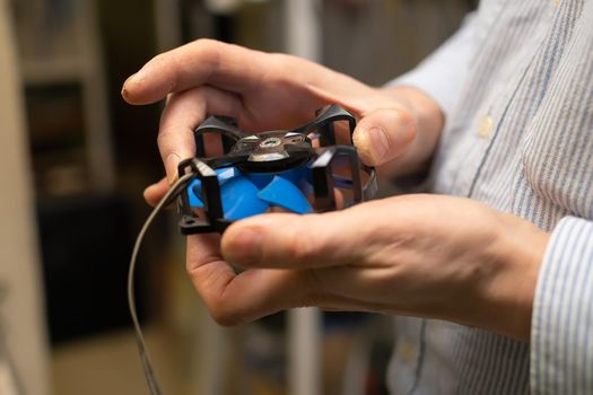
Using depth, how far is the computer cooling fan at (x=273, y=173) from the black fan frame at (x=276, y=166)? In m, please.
0.003 metres
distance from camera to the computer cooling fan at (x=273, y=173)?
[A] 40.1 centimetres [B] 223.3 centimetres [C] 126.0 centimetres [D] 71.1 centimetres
A
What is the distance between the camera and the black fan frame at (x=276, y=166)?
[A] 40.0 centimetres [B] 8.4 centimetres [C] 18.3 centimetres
A
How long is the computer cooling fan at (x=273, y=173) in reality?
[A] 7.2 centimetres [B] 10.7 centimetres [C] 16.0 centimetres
A
